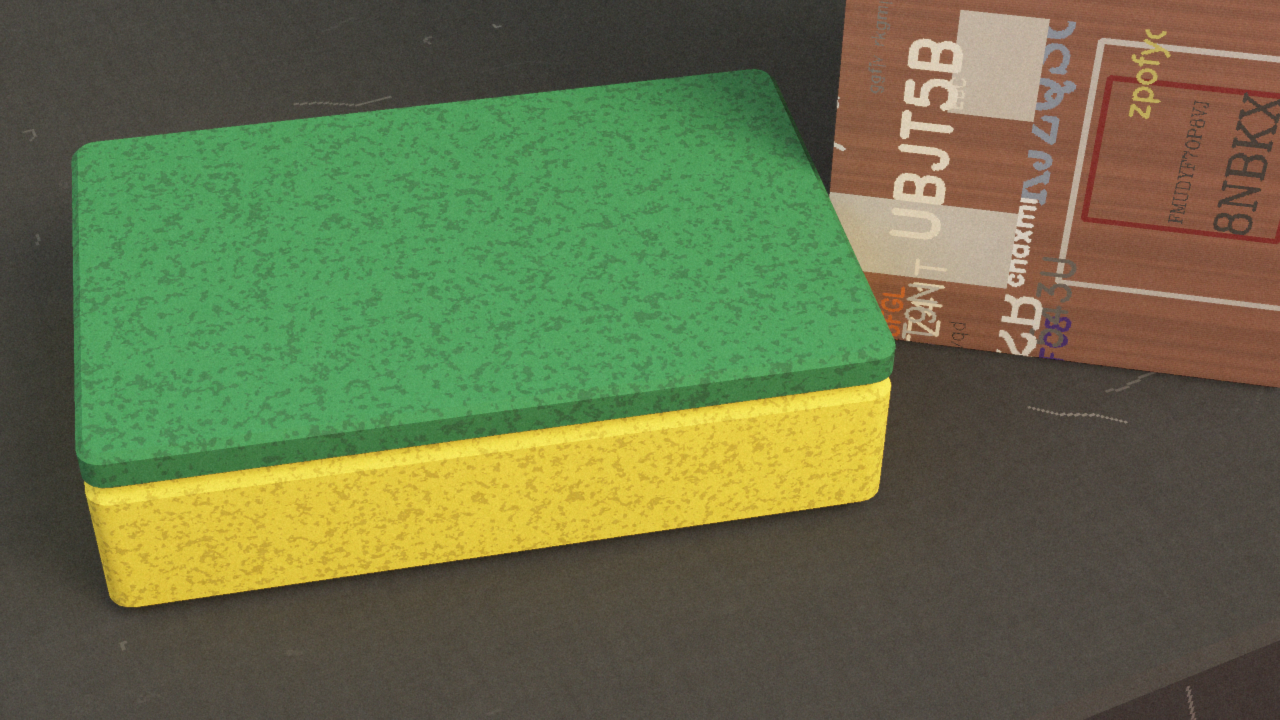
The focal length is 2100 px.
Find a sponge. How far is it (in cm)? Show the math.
Position in the image: (463, 334)
Edges: (74, 380), (859, 266)
Apparent span = √((859 − 74)² + (380 − 266)²) = 793 px
Physical span ≈ 10.4 cm
Distance from the camera = focal length × physical span / apparent span = 2100 × 10.4 / 793 = 27.5 cm
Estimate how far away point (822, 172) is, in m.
0.349
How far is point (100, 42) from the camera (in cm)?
37.7
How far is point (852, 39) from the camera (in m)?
0.283
